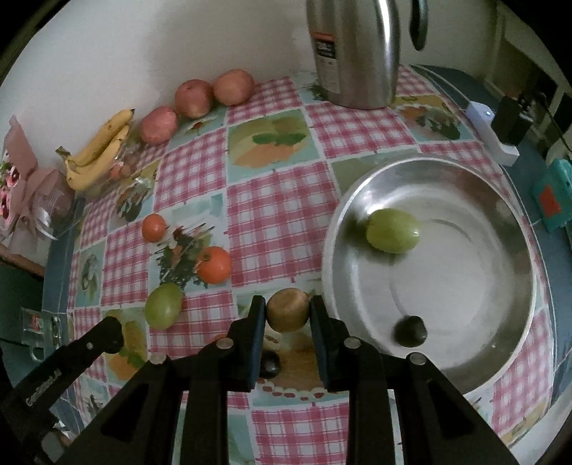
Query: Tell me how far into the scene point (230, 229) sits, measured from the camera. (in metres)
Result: 0.232 m from the camera.
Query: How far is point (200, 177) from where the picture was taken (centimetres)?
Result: Roughly 26.9 cm from the viewpoint.
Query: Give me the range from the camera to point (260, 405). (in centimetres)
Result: It's 16.5 cm away.
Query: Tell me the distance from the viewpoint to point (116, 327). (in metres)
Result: It's roughly 0.122 m from the lens.
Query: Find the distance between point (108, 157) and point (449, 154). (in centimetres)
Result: Best guess: 54.4 cm.
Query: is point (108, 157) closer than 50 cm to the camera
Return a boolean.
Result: True
